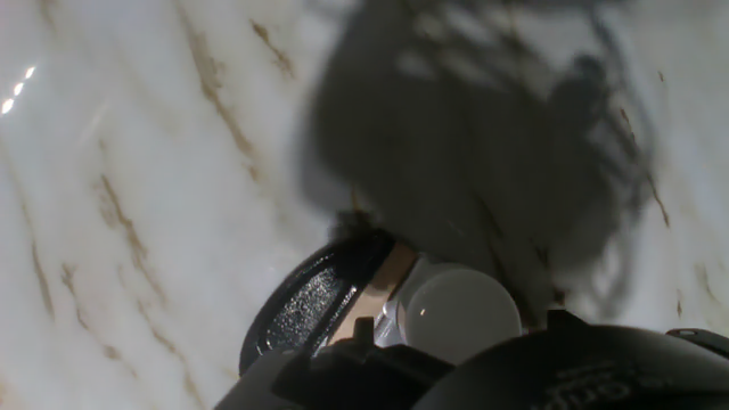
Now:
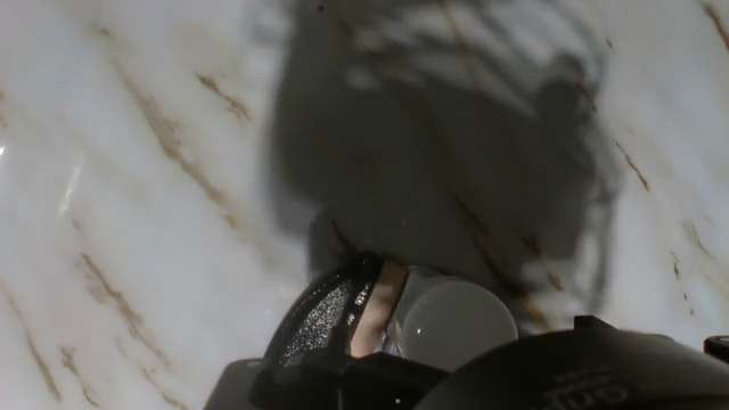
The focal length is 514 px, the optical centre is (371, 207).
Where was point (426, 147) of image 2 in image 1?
[459, 140]
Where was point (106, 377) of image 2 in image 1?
[101, 301]
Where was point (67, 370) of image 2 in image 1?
[65, 287]
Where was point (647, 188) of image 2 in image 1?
[667, 224]
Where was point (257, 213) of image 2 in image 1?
[281, 171]
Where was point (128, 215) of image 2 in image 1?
[154, 147]
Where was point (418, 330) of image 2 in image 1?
[422, 311]
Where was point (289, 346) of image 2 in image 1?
[286, 306]
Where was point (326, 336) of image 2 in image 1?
[324, 304]
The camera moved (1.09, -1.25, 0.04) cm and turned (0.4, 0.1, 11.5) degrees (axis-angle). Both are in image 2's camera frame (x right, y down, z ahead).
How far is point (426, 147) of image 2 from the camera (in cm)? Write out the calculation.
Same point in image 1: (459, 140)
Lens distortion: small
Without the rotation = (459, 140) rotated by (-0.4, -0.1, -11.5) degrees = (443, 128)
Parallax in y = 128 - 147 = -19 px
Pixels from centre = 128 - 207 = -79 px
Depth = (focal length * move down - pixels from centre * move ahead) / parallax = (514 * (-1.25) - (-79) * 0.04) / (-19) = (-642.5 - (-3.16)) / (-19) = -639.34 / (-19) = 33.6 cm
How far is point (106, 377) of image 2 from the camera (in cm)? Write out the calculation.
Same point in image 1: (101, 301)
Lens distortion: small
Without the rotation = (101, 301) rotated by (-0.4, -0.1, -11.5) degrees = (124, 357)
Parallax in y = 357 - 377 = -20 px
Pixels from centre = 357 - 207 = 150 px
Depth = (focal length * move down - pixels from centre * move ahead) / parallax = (514 * (-1.25) - 150 * 0.04) / (-20) = (-642.5 - 6) / (-20) = -648.5 / (-20) = 32.4 cm
